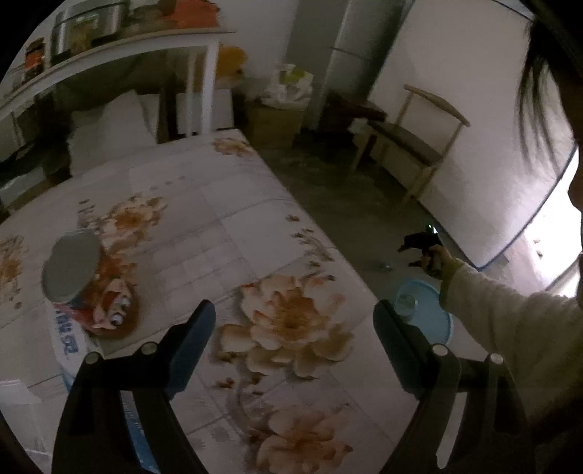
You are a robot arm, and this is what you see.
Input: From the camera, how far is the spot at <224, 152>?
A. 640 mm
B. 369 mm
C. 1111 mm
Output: B.
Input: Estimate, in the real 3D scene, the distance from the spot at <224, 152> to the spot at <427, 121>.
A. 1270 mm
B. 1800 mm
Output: A.
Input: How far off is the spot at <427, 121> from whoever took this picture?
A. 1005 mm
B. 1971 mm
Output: A.
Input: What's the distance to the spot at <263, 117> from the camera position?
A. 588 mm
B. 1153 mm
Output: B.
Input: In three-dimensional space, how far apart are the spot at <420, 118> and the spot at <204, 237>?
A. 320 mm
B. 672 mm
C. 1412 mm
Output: C.
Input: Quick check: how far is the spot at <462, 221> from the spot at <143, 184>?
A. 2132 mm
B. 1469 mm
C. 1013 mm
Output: B.
